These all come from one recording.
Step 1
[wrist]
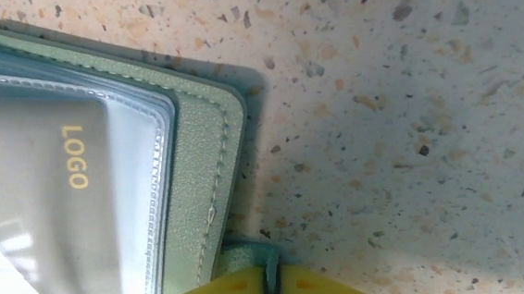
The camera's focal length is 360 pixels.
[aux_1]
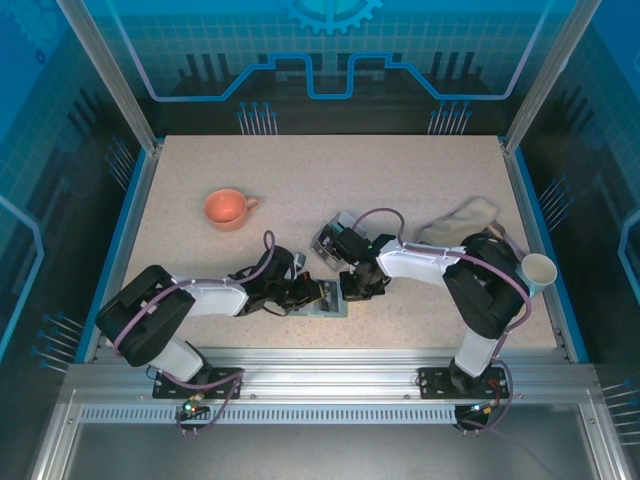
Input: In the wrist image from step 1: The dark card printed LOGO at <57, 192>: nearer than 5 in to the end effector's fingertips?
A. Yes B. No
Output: A.
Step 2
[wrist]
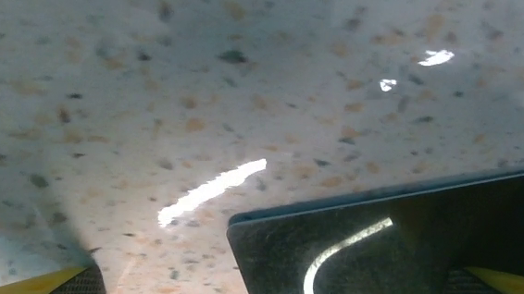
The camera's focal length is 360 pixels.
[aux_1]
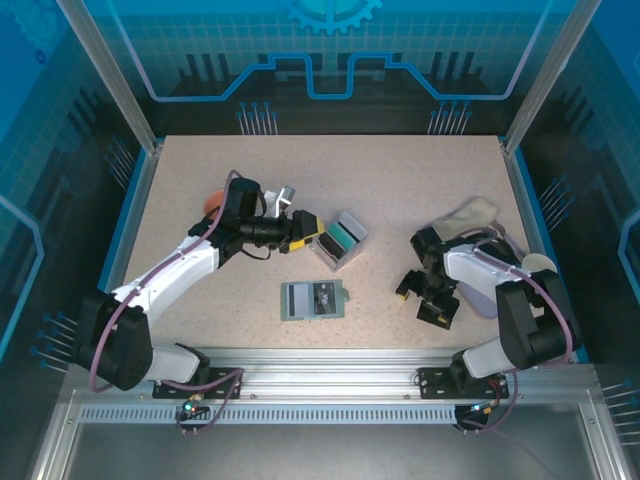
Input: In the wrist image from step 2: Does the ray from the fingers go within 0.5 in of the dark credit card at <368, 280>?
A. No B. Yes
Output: A.
